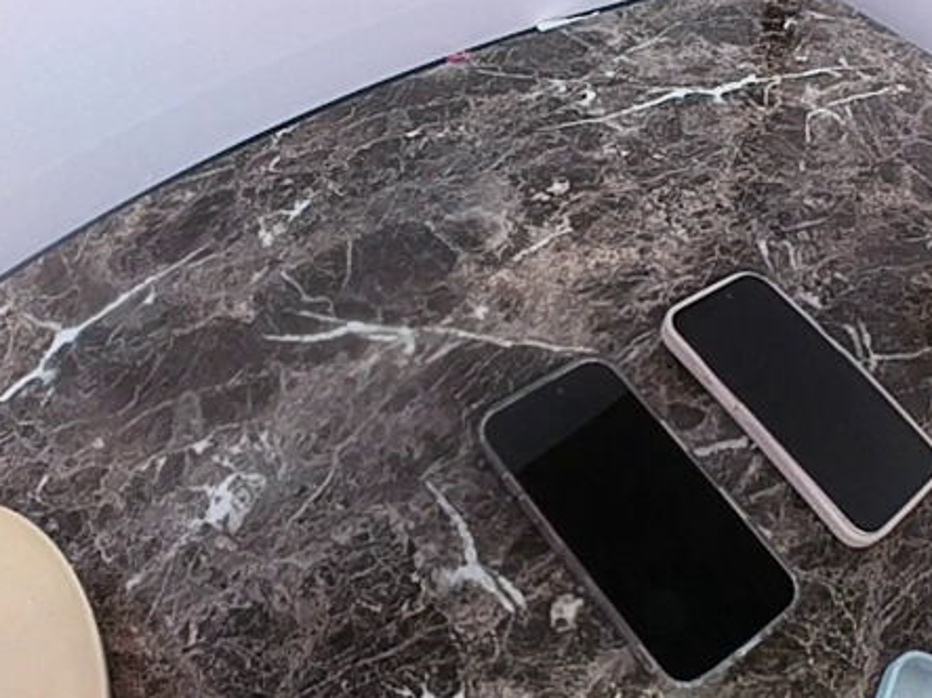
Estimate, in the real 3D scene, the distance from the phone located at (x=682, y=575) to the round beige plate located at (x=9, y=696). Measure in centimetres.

30.3

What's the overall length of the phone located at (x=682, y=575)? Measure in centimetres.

15.0

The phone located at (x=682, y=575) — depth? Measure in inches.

11.3

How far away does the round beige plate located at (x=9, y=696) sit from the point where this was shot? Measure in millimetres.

233

